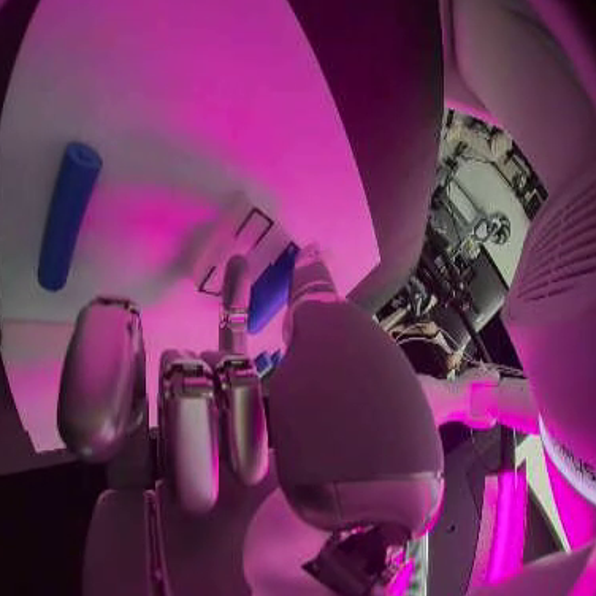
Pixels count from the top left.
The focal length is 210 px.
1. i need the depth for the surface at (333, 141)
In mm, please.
Roughly 128 millimeters.
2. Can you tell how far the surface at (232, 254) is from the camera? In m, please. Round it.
Roughly 0.13 meters.
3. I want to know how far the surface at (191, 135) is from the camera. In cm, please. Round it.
Roughly 8 centimeters.
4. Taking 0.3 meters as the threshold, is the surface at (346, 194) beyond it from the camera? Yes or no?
No.
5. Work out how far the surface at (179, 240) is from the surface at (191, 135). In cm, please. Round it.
Roughly 5 centimeters.
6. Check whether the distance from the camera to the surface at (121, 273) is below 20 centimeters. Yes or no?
Yes.
